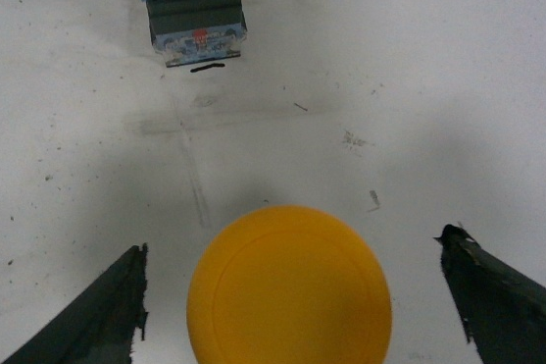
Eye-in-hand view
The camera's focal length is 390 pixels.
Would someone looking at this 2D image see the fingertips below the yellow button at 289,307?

no

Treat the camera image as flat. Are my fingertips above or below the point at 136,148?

below

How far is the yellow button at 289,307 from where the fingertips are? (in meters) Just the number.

0.029

